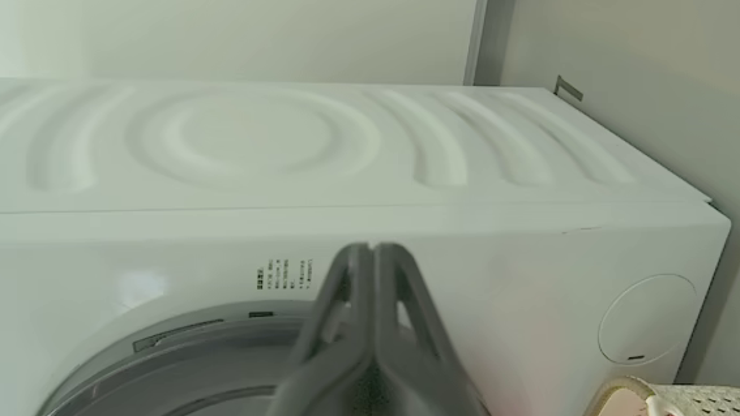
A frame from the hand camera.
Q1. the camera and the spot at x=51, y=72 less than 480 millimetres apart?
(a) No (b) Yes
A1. a

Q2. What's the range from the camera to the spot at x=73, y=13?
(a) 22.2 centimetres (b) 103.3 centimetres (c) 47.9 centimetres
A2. b

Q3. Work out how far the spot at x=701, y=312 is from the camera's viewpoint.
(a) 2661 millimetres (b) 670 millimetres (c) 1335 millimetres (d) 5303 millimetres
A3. b

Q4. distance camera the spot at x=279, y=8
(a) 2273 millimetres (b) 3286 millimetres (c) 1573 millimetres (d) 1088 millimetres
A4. d

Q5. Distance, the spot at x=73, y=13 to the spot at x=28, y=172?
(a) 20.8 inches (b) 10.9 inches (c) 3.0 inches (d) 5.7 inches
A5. a

